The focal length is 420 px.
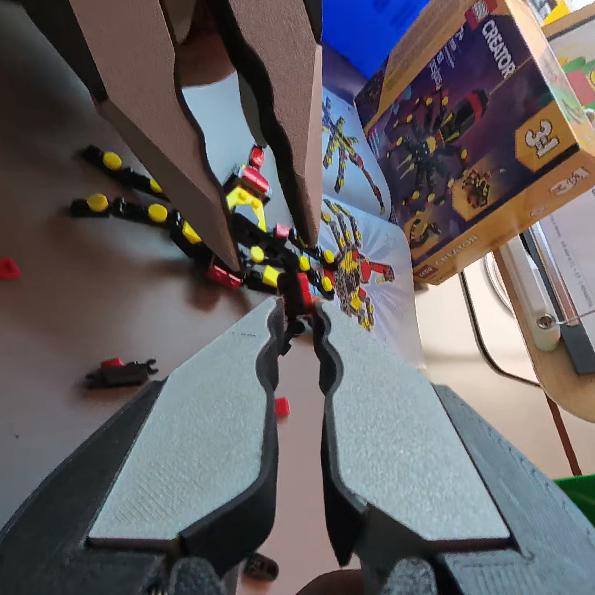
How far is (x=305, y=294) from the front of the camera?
0.150 m

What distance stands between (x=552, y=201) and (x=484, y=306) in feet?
0.465

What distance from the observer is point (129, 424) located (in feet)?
0.268

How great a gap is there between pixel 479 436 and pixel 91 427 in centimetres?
13.7

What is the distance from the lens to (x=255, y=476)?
0.070m

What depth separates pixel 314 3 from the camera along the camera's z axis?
0.486 ft

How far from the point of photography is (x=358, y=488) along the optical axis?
0.068 m

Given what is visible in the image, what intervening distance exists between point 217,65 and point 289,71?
64mm

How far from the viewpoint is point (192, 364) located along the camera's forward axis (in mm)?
100

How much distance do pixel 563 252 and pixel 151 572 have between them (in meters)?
0.350

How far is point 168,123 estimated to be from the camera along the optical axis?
138 mm

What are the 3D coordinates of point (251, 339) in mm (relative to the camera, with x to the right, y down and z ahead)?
(-12, 12, 110)

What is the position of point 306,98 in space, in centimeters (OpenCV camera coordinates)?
(0.3, -6.4, 14.9)

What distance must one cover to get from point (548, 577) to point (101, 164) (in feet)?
0.733

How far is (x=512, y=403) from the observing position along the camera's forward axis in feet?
1.184

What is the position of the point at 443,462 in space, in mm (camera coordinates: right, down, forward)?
(26, 31, 73)

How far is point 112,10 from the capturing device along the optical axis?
13.3cm
